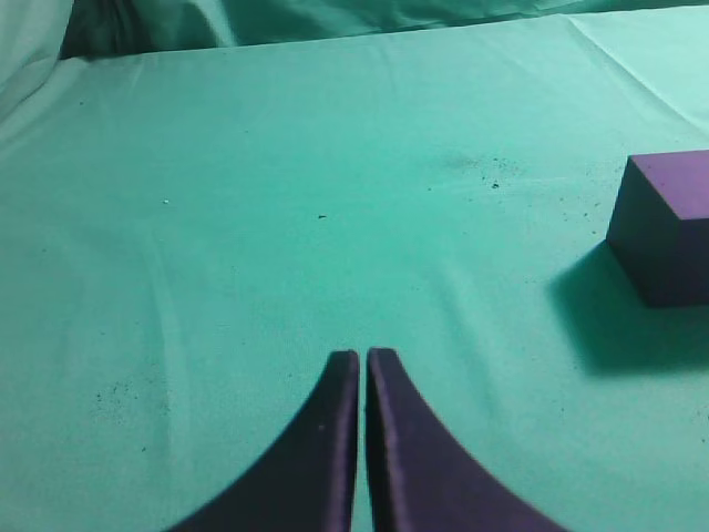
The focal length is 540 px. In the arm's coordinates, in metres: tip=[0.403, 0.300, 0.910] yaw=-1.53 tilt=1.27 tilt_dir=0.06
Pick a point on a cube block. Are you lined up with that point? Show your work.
Cube block: pixel (667, 224)
Spot straight below the gripper: below the image
Offset right in the image ~ 0.150 m
Offset up in the image ~ 0.149 m
Image right, in the arm's axes = (cos(yaw), sin(yaw)) = (cos(-1.53), sin(-1.53)) = (0.041, -0.999)
Image up, in the arm's axes = (-sin(yaw), cos(yaw)) = (0.999, 0.041)
Move = offset right * image right + offset up * image up = 0.150 * (0.041, -0.999) + 0.149 * (0.999, 0.041) = (0.155, -0.144) m
Goal = tip + move = (0.403, 0.300) + (0.155, -0.144) = (0.558, 0.156) m
Length of the move = sqrt(0.155**2 + (-0.144)**2) = 0.212 m
Lined up (within 0.02 m)? 0.212 >= 0.02, so no
